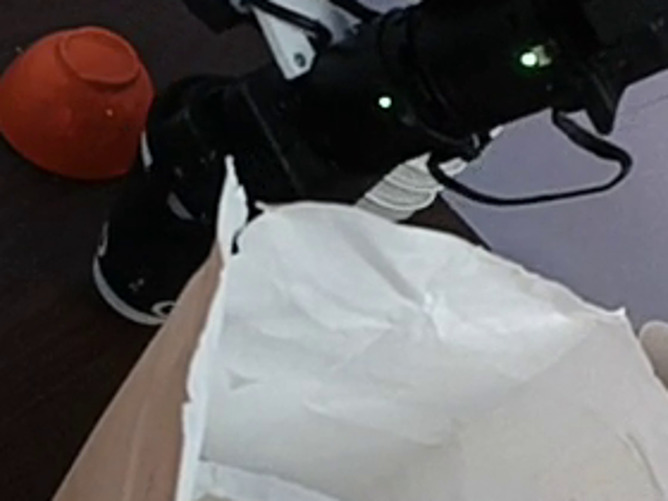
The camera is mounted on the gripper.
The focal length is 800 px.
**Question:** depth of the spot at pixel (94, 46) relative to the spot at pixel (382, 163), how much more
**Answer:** about 18.5 cm

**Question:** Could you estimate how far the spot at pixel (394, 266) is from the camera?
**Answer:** about 19.8 cm

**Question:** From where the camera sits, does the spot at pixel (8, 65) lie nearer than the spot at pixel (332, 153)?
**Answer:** no

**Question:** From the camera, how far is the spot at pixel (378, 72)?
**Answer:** about 28.8 cm

